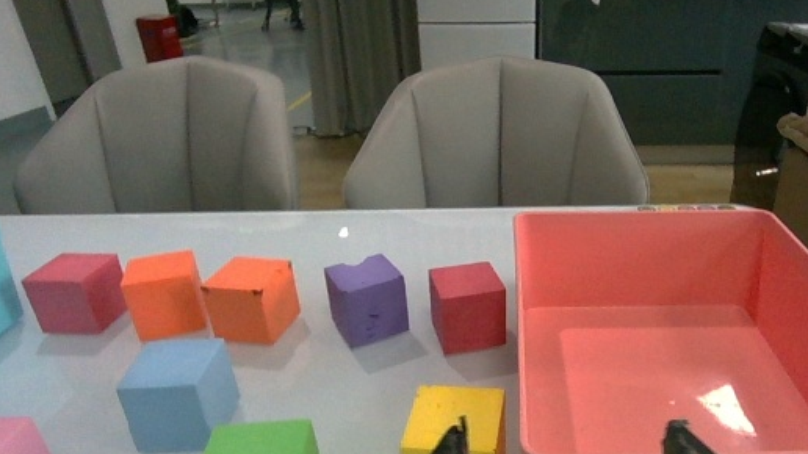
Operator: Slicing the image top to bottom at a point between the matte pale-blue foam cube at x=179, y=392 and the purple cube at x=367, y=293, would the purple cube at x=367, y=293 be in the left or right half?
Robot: right
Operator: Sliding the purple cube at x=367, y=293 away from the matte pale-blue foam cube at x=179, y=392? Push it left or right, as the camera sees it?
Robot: right
